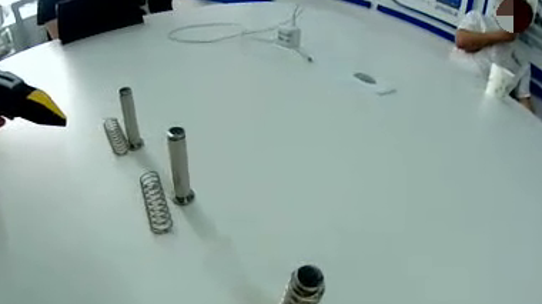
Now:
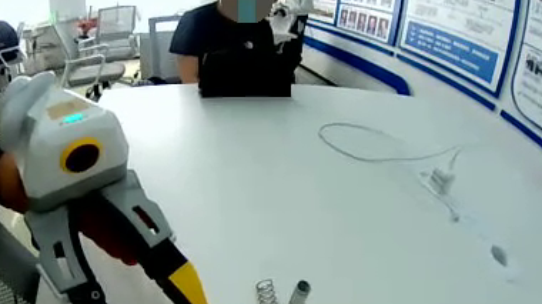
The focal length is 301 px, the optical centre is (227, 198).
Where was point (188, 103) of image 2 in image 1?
[52, 54]
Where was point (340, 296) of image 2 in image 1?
[186, 120]
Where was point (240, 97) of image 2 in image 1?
[97, 35]
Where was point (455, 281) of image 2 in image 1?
[313, 96]
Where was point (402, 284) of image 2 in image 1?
[251, 103]
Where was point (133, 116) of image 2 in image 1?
hidden
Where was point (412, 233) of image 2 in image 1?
[260, 74]
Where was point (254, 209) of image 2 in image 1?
[105, 91]
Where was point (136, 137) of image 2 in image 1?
hidden
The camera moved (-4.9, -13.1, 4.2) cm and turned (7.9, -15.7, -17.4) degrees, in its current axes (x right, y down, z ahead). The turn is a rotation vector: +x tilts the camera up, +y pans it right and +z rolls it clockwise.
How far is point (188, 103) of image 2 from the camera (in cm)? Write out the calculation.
Match in image 1: (52, 54)
Lens distortion: too large to triangulate
Depth ≈ 63.3 cm
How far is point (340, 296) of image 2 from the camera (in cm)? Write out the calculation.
Match in image 1: (186, 120)
Lens distortion: too large to triangulate
Depth ≈ 26.8 cm
